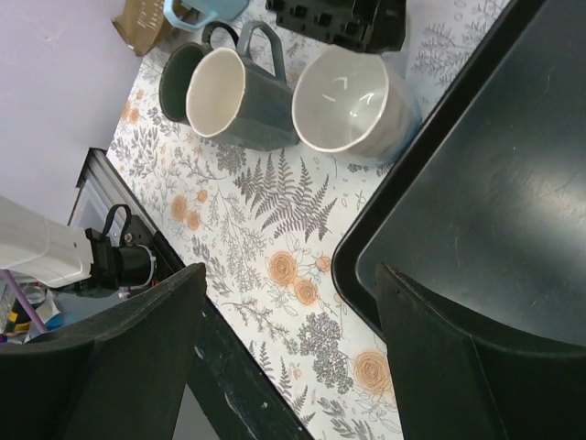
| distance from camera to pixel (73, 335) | 7 centimetres. |
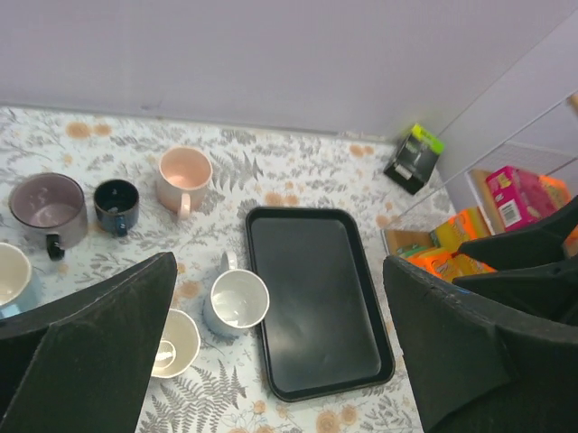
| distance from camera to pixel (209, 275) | 60 centimetres. |
